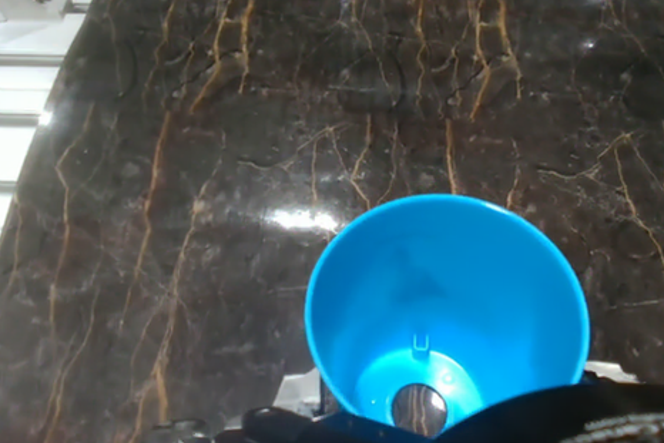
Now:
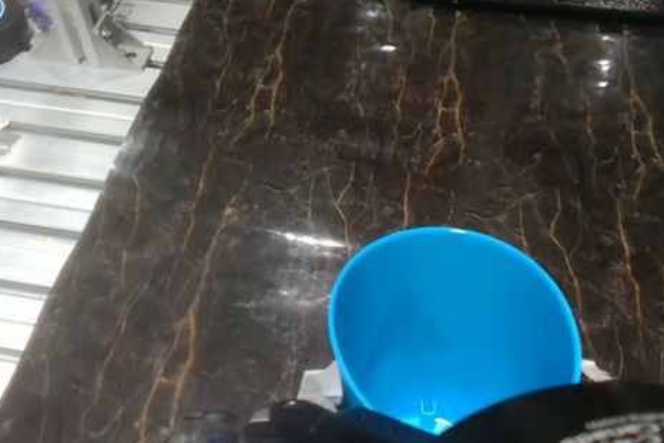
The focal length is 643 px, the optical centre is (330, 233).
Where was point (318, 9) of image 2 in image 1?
out of view
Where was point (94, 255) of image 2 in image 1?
[9, 296]
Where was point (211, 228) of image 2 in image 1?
[176, 235]
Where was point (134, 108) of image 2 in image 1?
[53, 72]
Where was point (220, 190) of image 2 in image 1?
[183, 176]
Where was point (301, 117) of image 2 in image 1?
[286, 58]
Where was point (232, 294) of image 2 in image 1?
[217, 332]
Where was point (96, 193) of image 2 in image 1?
[7, 199]
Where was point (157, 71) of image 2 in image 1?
[81, 17]
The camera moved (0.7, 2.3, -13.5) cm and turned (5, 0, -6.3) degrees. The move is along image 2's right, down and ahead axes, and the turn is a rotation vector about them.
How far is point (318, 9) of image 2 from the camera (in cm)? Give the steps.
In image 1: out of view, so can't triangulate
Estimated depth: about 58.6 cm
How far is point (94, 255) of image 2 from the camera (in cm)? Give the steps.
In image 1: (9, 296)
Lens distortion: small
With the camera's turn undone = (9, 296) rotated by (-5, 0, 6.3) degrees = (-2, 317)
Disparity in x = -2 - 94 = -96 px
Pixels from centre = -2 - 330 = -332 px
Depth = (focal length * move right - pixels from centre * move ahead) / disparity = (643 * 0.7 - (-332) * (-13.5)) / (-96) = (450.1 - 4482) / (-96) = -4031.9 / (-96) = 42.0 cm
